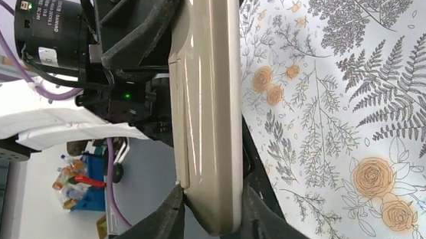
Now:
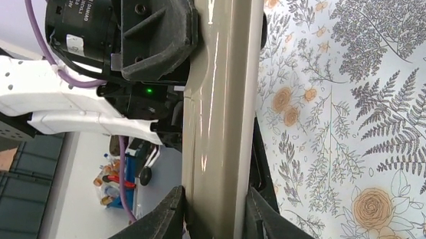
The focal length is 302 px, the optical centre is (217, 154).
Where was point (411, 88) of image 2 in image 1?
[399, 56]
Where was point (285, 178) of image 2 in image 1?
[276, 157]
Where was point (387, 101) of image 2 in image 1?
[375, 71]
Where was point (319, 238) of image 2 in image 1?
[321, 213]
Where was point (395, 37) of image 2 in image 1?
[377, 7]
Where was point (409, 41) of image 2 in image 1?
[391, 10]
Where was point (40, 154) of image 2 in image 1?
out of view
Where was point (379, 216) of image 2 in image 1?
[380, 183]
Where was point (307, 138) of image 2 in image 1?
[295, 115]
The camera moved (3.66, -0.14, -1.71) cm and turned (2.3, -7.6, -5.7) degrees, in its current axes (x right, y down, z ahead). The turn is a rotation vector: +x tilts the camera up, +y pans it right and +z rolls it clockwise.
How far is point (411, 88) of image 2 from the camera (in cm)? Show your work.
Same point in image 1: (399, 56)
Lens distortion: small
Without the rotation = (399, 56) rotated by (-2.3, 7.6, 5.7) degrees = (465, 82)
Shift in x = 465 - 411 = 54 px
Pixels from centre = 465 - 217 = 248 px
Depth = (focal length * move right - pixels from centre * move ahead) / shift = (302 * 3.66 - 248 * (-1.71)) / 54 = (1105.32 - (-424.08)) / 54 = 1529.4 / 54 = 28.3 cm
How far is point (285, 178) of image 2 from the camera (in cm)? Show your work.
Same point in image 1: (276, 157)
Lens distortion: small
Without the rotation = (276, 157) rotated by (-2.3, 7.6, 5.7) degrees = (318, 178)
Shift in x = 318 - 285 = 33 px
Pixels from centre = 318 - 217 = 101 px
Depth = (focal length * move right - pixels from centre * move ahead) / shift = (302 * 3.66 - 101 * (-1.71)) / 33 = (1105.32 - (-172.71)) / 33 = 1278.03 / 33 = 38.7 cm
